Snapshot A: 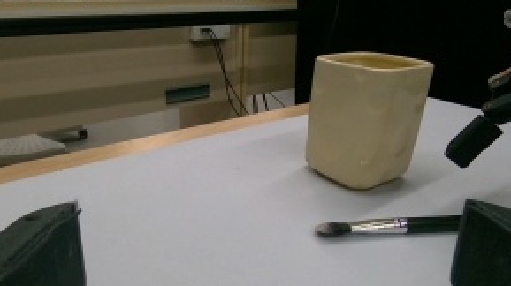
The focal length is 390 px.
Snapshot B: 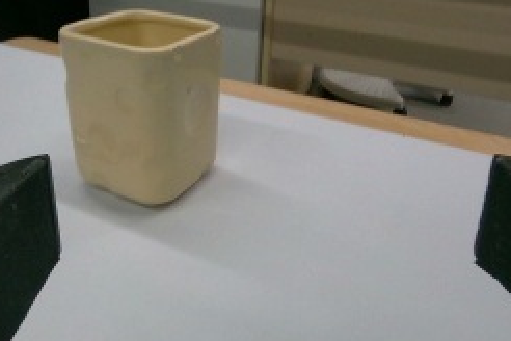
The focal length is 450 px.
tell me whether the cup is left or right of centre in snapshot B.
left
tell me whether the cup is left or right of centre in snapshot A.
right
